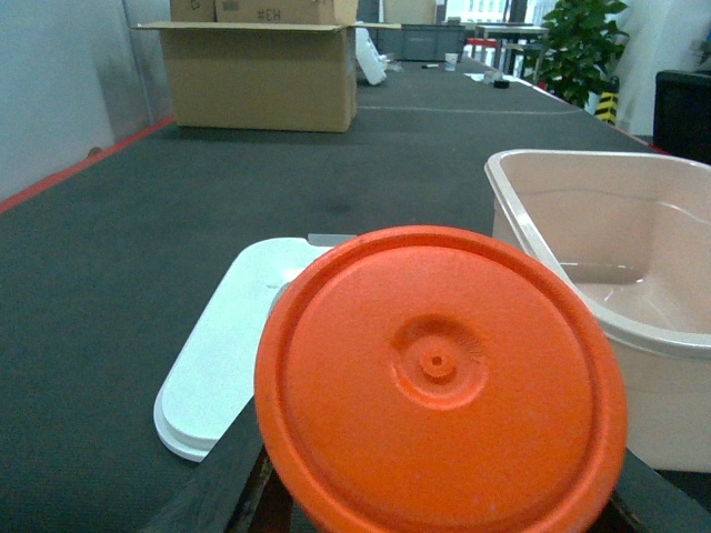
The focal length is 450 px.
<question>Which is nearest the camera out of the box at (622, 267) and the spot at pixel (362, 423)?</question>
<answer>The spot at pixel (362, 423).</answer>
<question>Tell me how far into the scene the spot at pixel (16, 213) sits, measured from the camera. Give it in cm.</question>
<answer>70.6 centimetres.</answer>
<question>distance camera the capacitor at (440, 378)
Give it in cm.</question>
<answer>6.4 centimetres.</answer>
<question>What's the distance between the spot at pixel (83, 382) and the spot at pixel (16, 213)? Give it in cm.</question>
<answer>47.5 centimetres.</answer>
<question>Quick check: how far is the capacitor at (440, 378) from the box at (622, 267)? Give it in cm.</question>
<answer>54.4 centimetres.</answer>
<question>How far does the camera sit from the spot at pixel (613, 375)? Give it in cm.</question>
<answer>6.4 centimetres.</answer>
